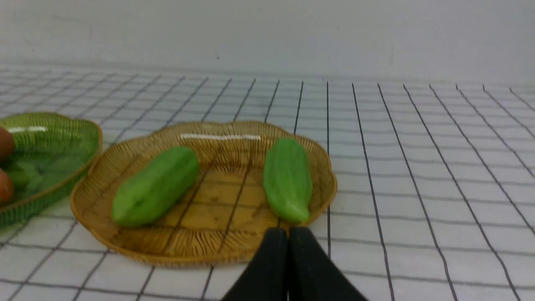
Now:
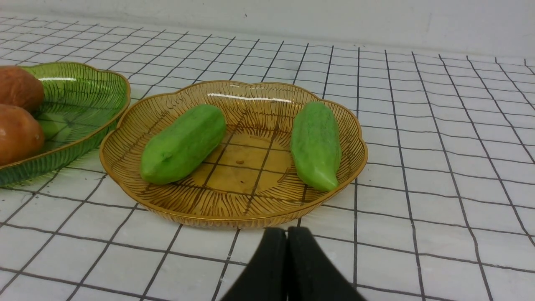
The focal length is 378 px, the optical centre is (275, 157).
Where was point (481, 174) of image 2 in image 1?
[447, 195]
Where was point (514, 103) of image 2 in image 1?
[475, 126]
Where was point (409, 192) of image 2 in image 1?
[380, 217]
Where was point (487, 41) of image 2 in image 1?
[446, 69]
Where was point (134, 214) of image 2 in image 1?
[107, 258]
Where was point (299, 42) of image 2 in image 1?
[270, 79]
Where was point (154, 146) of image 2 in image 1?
[125, 189]
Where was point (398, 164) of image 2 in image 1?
[369, 191]
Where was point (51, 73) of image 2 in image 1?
[21, 123]
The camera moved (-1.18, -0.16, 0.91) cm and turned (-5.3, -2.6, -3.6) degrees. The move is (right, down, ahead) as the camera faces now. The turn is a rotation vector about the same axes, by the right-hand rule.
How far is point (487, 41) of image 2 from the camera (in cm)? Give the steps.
In image 1: (446, 69)
Lens distortion: small
Without the rotation = (446, 69) rotated by (5.3, 2.6, 3.6) degrees = (478, 41)
Disparity in x = 478 - 487 = -9 px, too small to triangulate
Estimated depth ≈ 70.3 cm
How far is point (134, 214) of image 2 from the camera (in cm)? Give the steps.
In image 1: (107, 258)
Lens distortion: small
Without the rotation = (107, 258) rotated by (5.3, 2.6, 3.6) degrees = (125, 210)
Disparity in x = 125 - 134 = -9 px, too small to triangulate
Estimated depth ≈ 33.6 cm
